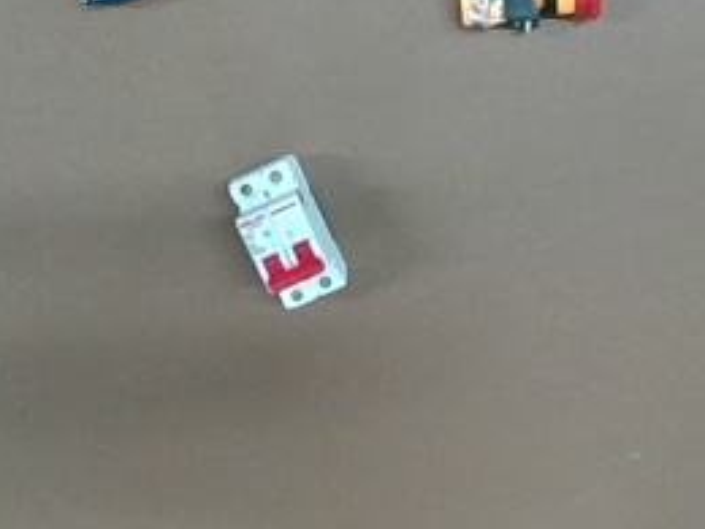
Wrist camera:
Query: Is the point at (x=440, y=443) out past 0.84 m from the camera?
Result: no
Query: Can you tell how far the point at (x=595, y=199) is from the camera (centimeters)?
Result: 60.4 cm
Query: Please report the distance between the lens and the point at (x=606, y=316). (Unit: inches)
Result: 24.3 in
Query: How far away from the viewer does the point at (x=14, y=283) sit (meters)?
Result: 0.634 m
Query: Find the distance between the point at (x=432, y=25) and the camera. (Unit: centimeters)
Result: 58.9 cm
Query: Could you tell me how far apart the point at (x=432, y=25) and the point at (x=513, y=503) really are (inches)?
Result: 11.5 in
